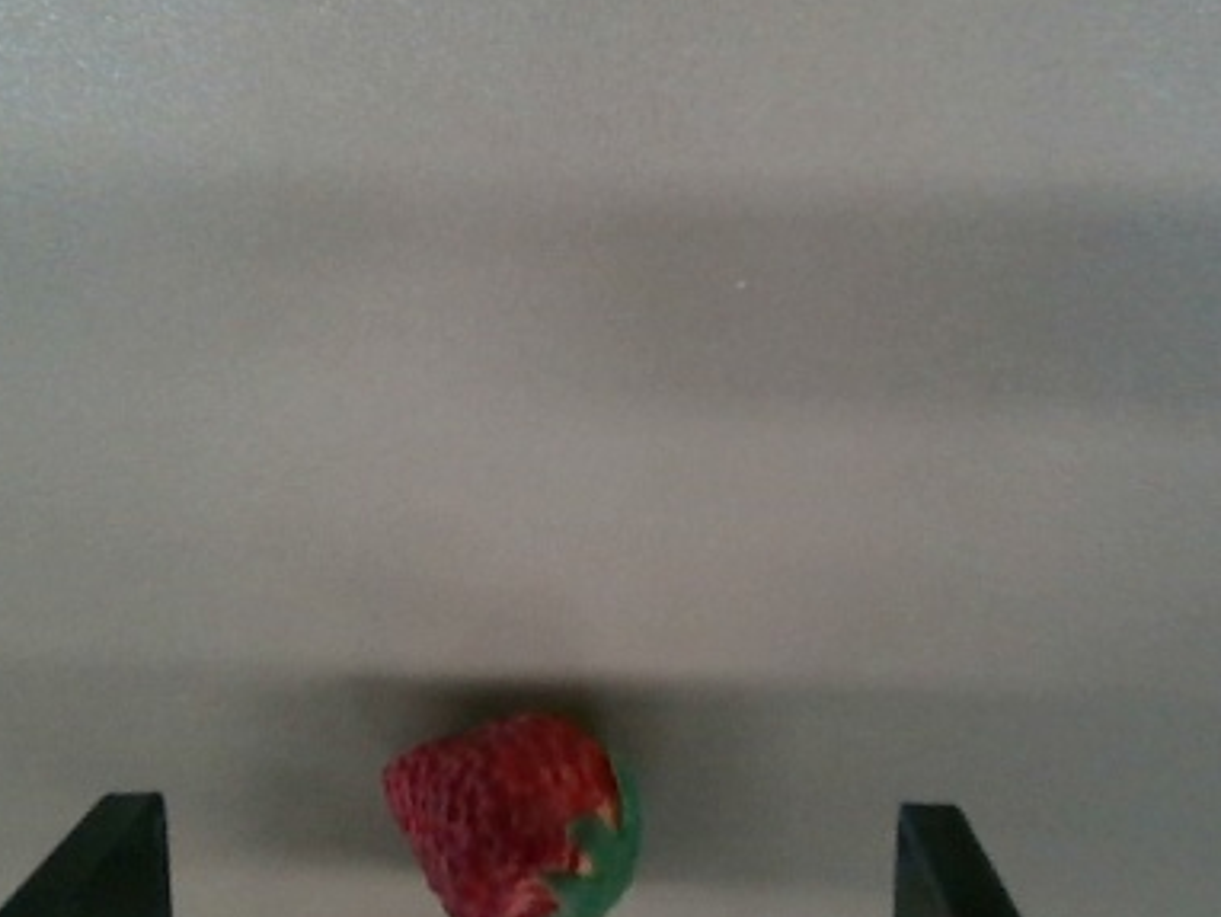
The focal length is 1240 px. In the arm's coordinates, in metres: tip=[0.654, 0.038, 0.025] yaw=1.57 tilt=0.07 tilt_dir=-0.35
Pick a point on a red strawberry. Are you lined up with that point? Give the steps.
Red strawberry: pixel (513, 809)
Spot straight below the gripper: (550, 779)
Offset right in the picture ≈ -0.005 m
Offset up in the picture ≈ -0.004 m
Picture right, in the arm's axes = (cos(yaw), sin(yaw)) = (cos(1.57), sin(1.57)) = (0.001, 1.000)
Picture up, in the arm's axes = (-sin(yaw), cos(yaw)) = (-1.000, 0.001)
Move = offset right * picture right + offset up * picture up = -0.005 * (0.001, 1.000) + (-0.004) * (-1.000, 0.001) = (0.004, -0.005) m
New position = tip + move = (0.654, 0.038) + (0.004, -0.005) = (0.658, 0.033) m
Length of the move = sqrt(0.004^2 + (-0.005)^2) = 0.006 m
Lined up (within 0.02 m)? 0.006 < 0.02, so yes
